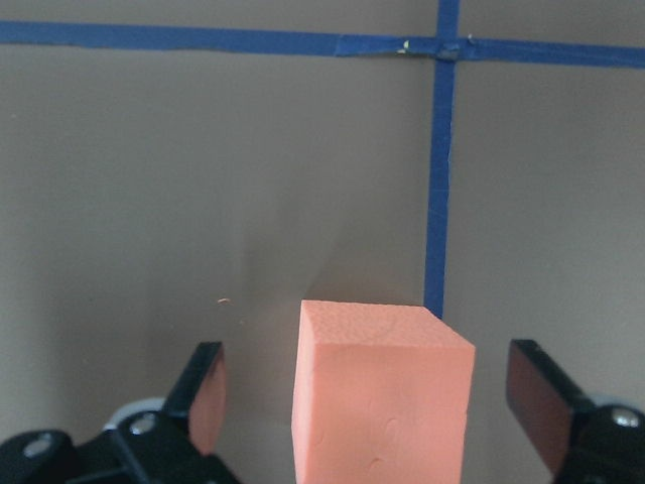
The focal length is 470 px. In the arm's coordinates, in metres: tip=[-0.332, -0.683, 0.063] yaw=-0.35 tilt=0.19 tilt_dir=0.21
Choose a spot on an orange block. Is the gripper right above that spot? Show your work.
Orange block: at (384, 372)
Where the gripper would land: (364, 355)
Gap right in the image: about 0.007 m
Gap up in the image: about -0.007 m
Image right, in the arm's axes = (cos(yaw), sin(yaw)) = (cos(-0.35), sin(-0.35)) = (0.939, -0.343)
Image up, in the arm's axes = (-sin(yaw), cos(yaw)) = (0.343, 0.939)
Move = gap right * image right + gap up * image up = 0.007 * (0.939, -0.343) + (-0.007) * (0.343, 0.939) = (0.004, -0.009) m
Target = tip + move = (-0.332, -0.683) + (0.004, -0.009) = (-0.328, -0.692) m
Distance to move = sqrt(0.004^2 + (-0.009)^2) = 0.010 m
Lined up (within 0.02 m)? 0.010 < 0.02, so yes
